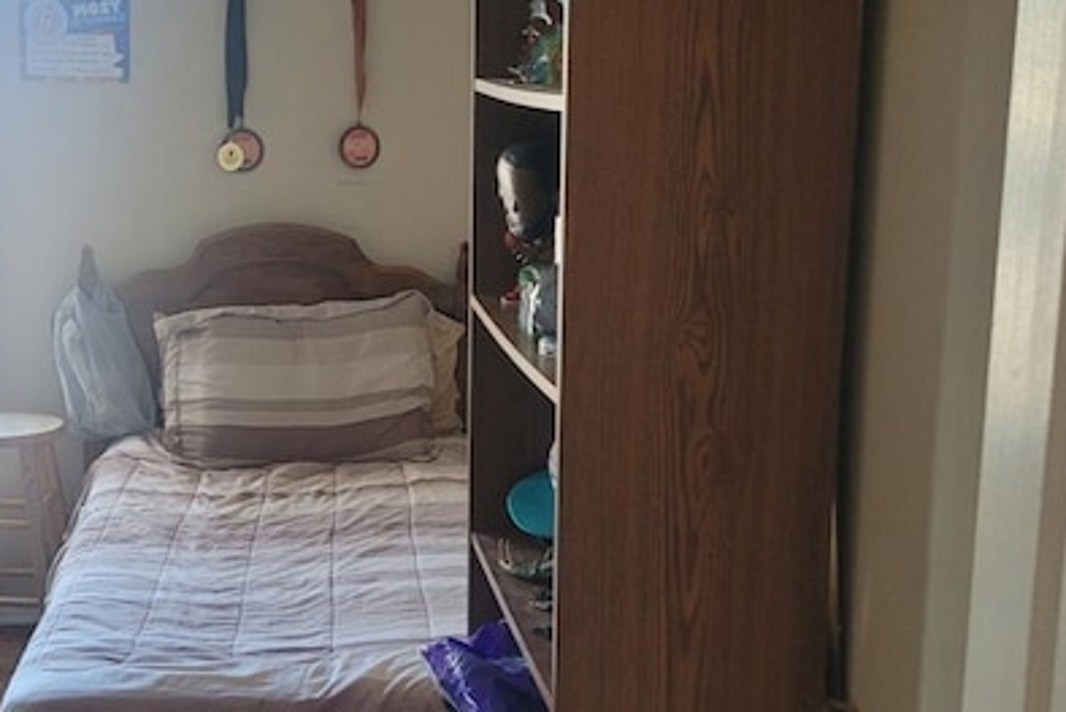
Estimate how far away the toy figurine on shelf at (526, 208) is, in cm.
239.5
